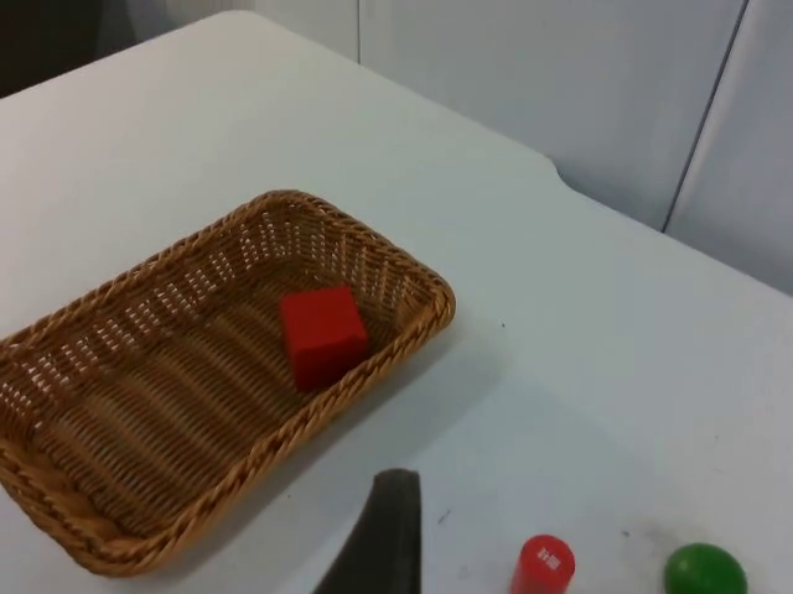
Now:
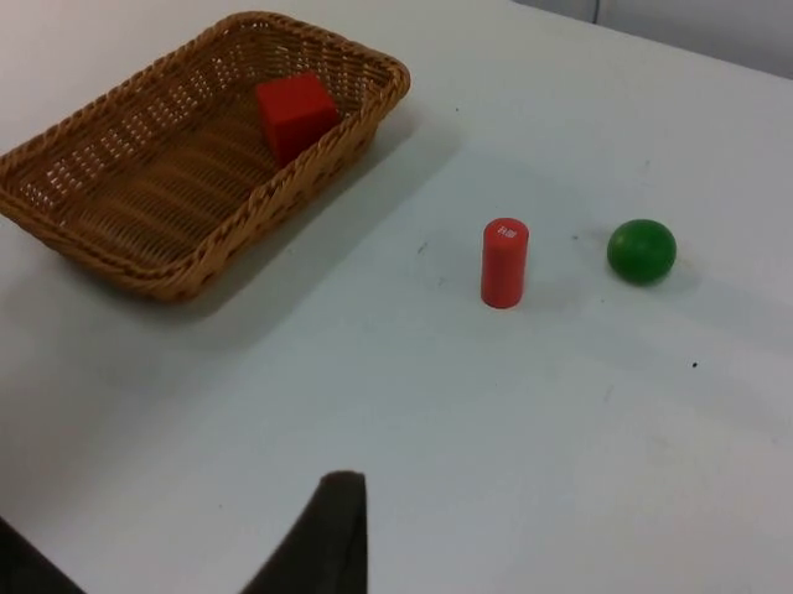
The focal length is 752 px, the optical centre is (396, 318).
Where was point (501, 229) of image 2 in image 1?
[542, 552]
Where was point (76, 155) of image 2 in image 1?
[65, 349]
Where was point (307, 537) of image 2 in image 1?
on the gripper
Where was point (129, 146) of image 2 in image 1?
[130, 336]
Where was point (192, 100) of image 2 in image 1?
[211, 284]
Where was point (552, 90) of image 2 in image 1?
[610, 316]
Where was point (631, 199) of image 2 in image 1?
[693, 486]
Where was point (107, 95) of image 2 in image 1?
[113, 283]
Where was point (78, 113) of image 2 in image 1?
[76, 303]
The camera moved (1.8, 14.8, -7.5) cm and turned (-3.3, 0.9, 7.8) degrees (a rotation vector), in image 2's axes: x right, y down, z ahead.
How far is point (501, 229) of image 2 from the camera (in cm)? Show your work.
Match in image 1: (542, 552)
Lens distortion: small
With the camera's turn undone = (542, 552) rotated by (3.3, -0.9, -7.8) degrees = (555, 484)
Disparity in y = 484 - 229 = 255 px
Pixels from centre = 484 - 318 = 166 px
Depth = (focal length * move down - pixels from centre * move ahead) / disparity = (752 * 14.8 - 166 * (-7.5)) / 255 = (11129.6 - (-1245)) / 255 = 12374.6 / 255 = 48.5 cm
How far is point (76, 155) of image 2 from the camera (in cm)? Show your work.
Match in image 1: (65, 349)
Lens distortion: small
With the camera's turn undone = (65, 349) rotated by (3.3, -0.9, -7.8) degrees = (56, 352)
Disparity in y = 352 - 155 = 197 px
Pixels from centre = 352 - 318 = 34 px
Depth = (focal length * move down - pixels from centre * move ahead) / disparity = (752 * 14.8 - 34 * (-7.5)) / 197 = (11129.6 - (-255)) / 197 = 11384.6 / 197 = 57.8 cm
